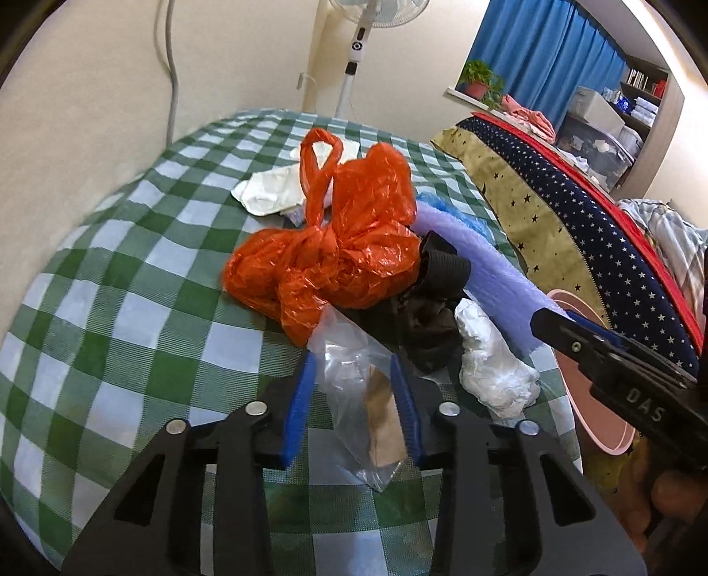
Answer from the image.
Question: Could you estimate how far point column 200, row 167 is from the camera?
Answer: That's 24.0 centimeters.

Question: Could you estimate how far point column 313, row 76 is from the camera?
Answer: That's 111.5 centimeters.

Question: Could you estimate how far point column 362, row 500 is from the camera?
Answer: That's 10.5 centimeters.

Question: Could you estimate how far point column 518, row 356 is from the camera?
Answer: That's 18.8 centimeters.

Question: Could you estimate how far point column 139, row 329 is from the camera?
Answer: That's 11.9 centimeters.

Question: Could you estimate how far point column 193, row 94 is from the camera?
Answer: That's 27.3 centimeters.

